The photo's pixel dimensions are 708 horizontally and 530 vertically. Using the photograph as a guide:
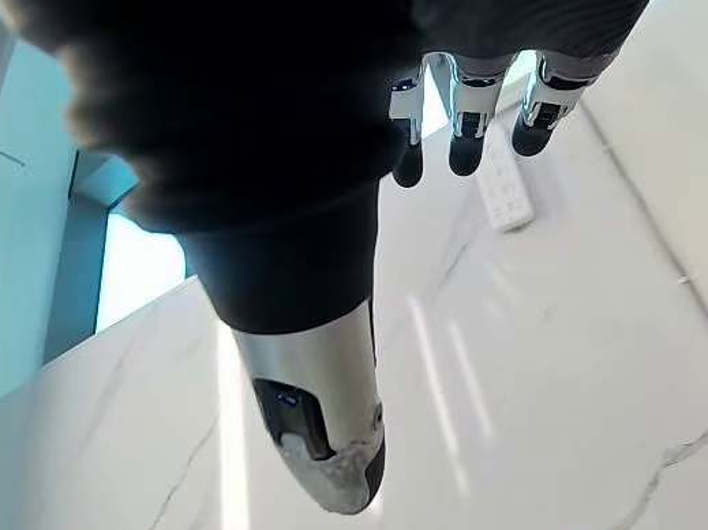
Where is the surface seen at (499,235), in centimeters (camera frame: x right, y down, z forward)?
(20.5, -4.2, 57.5)

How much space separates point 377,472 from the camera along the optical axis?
0.225ft

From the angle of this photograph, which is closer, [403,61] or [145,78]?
[145,78]

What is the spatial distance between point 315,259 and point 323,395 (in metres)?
0.024

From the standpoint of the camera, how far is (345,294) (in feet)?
0.171

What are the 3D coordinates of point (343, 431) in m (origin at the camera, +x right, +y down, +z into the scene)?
(-0.002, 0.026, 0.063)

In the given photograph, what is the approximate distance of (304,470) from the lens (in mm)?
64

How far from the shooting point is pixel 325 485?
64 mm

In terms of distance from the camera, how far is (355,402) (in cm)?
6.2

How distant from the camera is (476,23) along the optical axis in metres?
0.056

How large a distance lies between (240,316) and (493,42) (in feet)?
0.165

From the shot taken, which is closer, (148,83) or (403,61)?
(148,83)

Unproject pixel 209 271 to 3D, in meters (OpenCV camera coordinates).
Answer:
(-0.017, 0.001, 0.050)

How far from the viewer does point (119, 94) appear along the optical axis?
39 mm

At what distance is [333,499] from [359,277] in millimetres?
39

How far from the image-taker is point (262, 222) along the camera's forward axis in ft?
0.145

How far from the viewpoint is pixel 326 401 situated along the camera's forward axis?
61 millimetres

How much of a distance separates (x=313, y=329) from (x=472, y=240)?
1.883ft

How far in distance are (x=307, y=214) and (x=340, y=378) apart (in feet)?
0.086
